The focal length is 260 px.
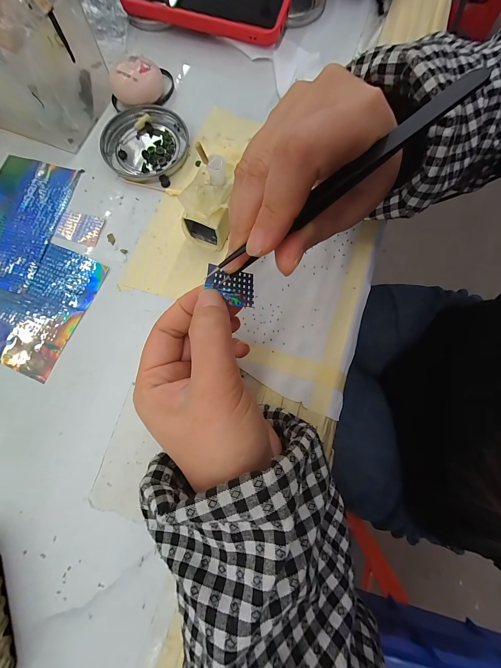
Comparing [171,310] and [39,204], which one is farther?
[39,204]

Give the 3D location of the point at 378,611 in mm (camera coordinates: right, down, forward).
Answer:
(180, 392, 372)

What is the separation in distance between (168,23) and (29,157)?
0.197 metres

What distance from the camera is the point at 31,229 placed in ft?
0.760

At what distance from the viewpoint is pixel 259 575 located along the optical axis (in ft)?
0.344

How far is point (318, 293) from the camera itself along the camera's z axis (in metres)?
0.218

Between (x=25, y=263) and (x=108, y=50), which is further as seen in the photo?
(x=108, y=50)

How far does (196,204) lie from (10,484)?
24.7 cm

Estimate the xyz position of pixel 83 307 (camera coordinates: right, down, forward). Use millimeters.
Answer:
(-139, -22, 219)

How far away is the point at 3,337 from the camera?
0.699 ft

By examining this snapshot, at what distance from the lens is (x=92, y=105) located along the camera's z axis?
0.838 feet

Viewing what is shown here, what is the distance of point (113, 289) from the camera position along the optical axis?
221 millimetres

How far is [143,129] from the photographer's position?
254 millimetres

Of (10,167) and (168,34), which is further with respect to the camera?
(168,34)

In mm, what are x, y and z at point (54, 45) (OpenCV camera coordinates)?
(-150, -221, 201)

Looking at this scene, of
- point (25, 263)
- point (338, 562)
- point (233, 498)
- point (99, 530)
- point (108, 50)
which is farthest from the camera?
point (108, 50)

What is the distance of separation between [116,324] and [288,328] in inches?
5.57

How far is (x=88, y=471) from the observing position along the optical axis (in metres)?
0.194

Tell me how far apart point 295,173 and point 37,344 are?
0.756 feet

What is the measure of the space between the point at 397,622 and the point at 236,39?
2.398ft

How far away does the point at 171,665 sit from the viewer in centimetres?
16.7

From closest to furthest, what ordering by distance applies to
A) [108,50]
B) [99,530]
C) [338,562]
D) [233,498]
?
[233,498] < [338,562] < [99,530] < [108,50]

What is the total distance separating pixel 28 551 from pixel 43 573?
0.061ft
